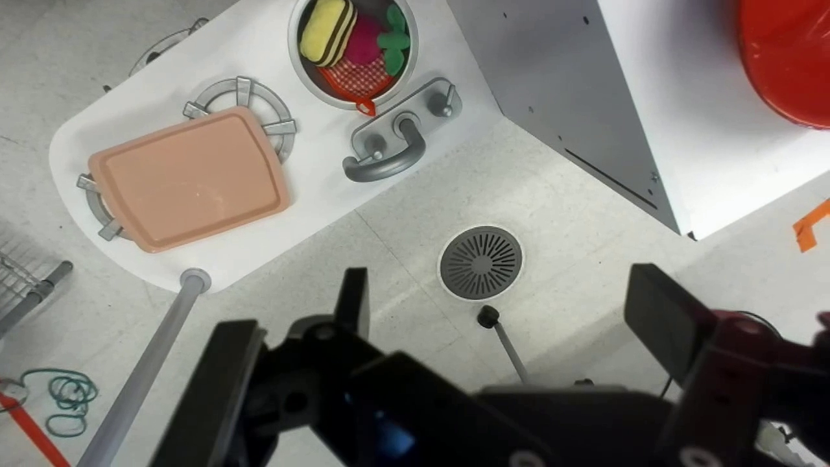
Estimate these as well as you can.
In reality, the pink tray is 0.151 m wide.
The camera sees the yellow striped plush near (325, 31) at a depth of 0.585 m.
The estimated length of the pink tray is 0.228 m.
